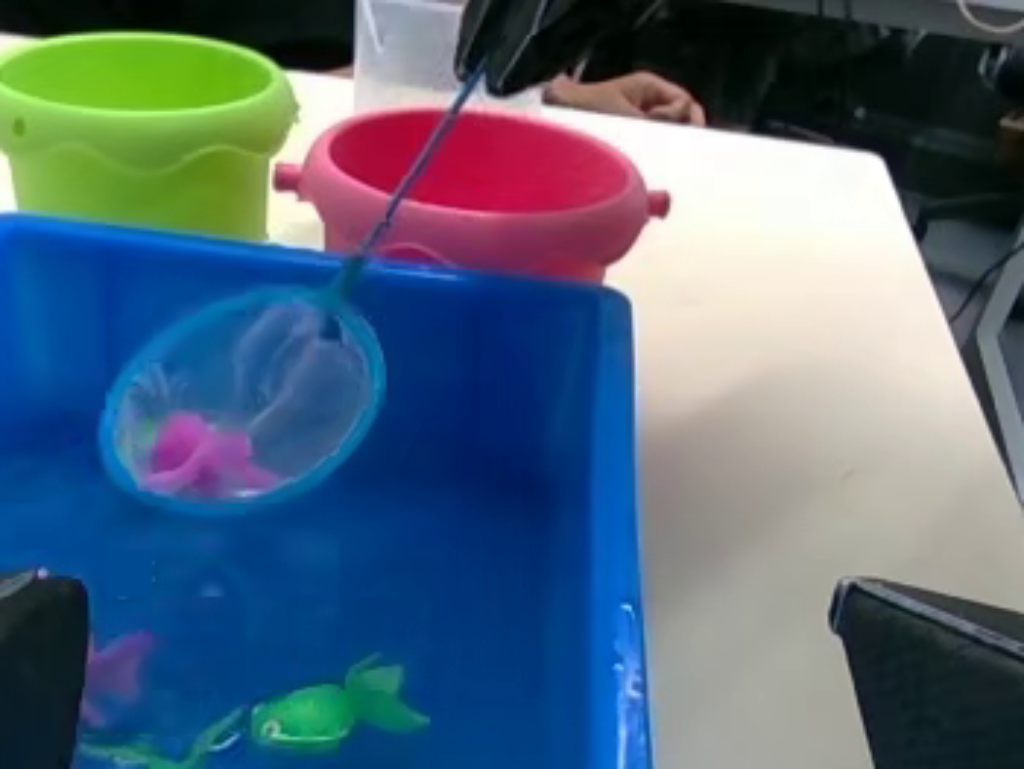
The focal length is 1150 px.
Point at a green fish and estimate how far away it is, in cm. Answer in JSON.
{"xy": [305, 723], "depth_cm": 24.2}
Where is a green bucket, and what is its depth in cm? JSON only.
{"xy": [118, 127], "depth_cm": 36.4}
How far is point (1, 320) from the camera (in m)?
0.319
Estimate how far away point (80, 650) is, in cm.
9.7
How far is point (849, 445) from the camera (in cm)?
41.0
